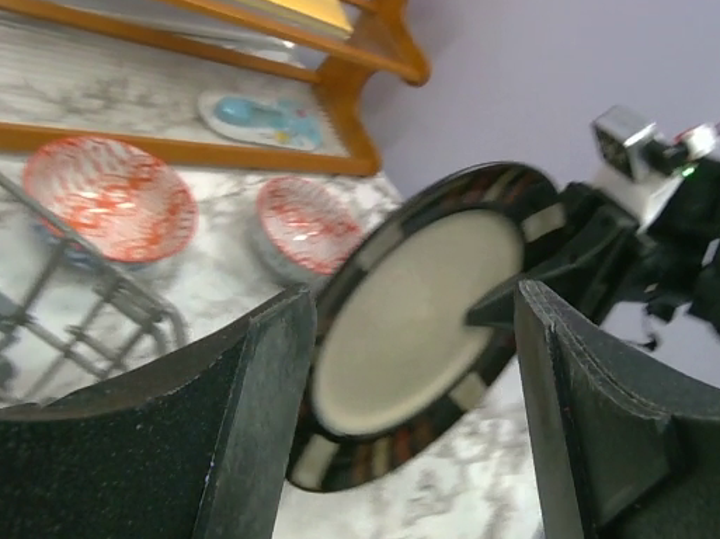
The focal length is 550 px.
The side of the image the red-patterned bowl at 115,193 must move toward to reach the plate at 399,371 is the right.
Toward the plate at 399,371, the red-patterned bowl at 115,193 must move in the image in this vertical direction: down.
